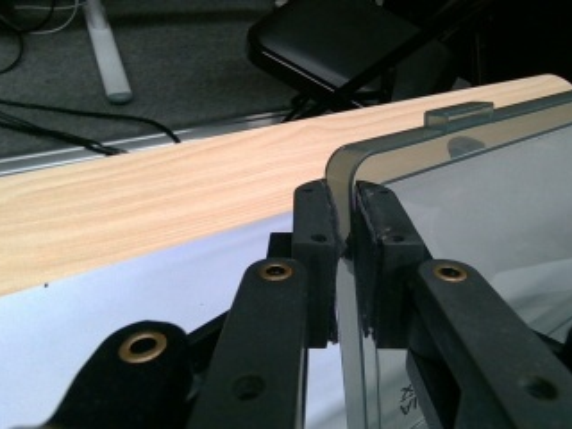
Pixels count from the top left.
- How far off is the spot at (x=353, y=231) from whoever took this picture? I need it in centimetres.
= 9.8
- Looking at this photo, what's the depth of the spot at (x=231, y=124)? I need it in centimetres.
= 124.7
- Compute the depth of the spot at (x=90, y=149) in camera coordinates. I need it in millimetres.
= 1089
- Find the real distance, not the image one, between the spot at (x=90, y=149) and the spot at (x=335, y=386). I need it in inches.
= 42.6
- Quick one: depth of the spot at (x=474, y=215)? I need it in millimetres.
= 151
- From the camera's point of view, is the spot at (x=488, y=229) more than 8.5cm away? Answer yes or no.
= Yes.
